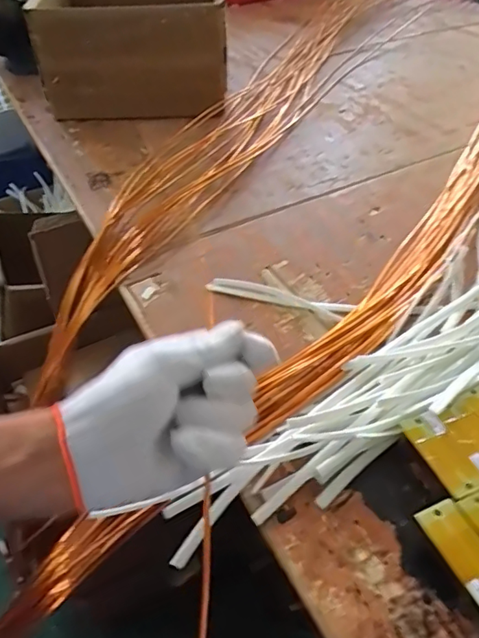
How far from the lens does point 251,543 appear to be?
1113mm

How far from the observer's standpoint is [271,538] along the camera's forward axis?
408 millimetres

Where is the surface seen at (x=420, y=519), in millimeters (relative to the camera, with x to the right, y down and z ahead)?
(131, 144, 388)

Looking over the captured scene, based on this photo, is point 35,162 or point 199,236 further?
point 35,162

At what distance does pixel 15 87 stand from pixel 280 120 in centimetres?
49.5

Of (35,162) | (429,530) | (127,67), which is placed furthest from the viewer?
(35,162)

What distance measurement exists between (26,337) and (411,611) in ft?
2.321

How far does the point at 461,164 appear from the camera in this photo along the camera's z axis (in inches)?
31.15

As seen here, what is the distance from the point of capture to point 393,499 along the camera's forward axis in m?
0.430

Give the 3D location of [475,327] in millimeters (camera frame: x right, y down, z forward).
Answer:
(231, 8, 520)

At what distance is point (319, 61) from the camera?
3.547 ft

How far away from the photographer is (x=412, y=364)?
0.485m

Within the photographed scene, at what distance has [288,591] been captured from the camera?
1.087 m

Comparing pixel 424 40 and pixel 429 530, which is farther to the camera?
pixel 424 40

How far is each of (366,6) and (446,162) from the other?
78.8cm

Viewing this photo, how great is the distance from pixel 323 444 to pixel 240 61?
2.888ft

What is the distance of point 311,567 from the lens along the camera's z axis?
394 mm

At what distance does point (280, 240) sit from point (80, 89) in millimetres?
455

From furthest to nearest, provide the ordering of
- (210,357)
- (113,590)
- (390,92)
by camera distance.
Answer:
1. (390,92)
2. (113,590)
3. (210,357)

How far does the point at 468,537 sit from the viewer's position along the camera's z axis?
379 mm

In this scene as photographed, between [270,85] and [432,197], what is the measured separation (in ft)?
1.423

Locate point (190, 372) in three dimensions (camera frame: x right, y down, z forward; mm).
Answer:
(-30, 33, 321)

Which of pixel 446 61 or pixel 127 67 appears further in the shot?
pixel 446 61
